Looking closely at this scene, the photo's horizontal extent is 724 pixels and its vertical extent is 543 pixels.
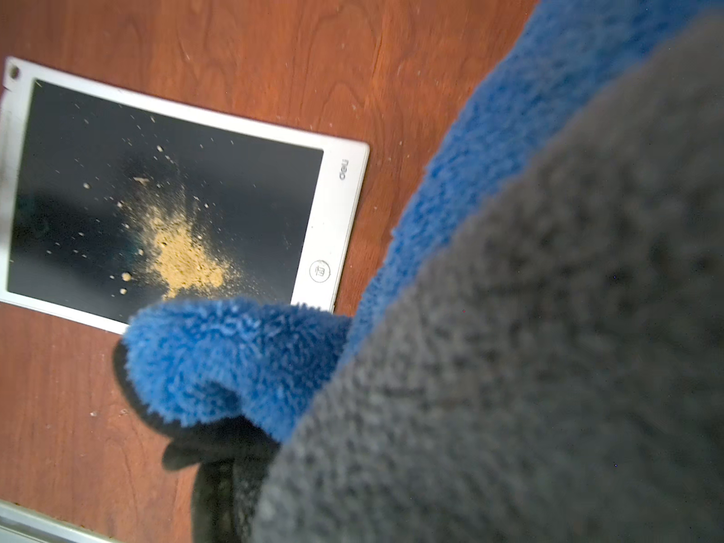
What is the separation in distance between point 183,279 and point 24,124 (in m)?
0.15

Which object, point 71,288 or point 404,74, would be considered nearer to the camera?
point 404,74

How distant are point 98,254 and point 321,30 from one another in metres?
0.20

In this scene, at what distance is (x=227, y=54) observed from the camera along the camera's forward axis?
190 millimetres

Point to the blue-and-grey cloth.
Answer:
[231, 358]

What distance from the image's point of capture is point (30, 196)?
202mm

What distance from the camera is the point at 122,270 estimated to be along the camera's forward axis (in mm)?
202

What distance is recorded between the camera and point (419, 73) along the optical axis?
7.26 inches

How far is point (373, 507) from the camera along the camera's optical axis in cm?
5.0

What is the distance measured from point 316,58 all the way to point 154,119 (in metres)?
0.11

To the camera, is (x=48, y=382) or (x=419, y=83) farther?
(x=48, y=382)

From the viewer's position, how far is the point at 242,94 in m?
0.19

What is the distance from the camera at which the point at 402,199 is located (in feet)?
0.62

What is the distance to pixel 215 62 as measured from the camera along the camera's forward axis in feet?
0.63

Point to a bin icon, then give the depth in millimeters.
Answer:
(320, 272), 196 millimeters

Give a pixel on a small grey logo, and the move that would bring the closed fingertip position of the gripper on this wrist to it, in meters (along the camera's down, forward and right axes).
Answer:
(345, 169), offset (-0.110, 0.095, -0.009)

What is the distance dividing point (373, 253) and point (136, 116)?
0.18m

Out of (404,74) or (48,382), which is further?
(48,382)

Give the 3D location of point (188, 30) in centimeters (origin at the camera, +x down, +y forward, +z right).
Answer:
(-14.4, 19.0, -11.1)

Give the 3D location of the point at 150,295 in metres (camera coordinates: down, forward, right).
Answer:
(0.015, 0.203, -0.143)
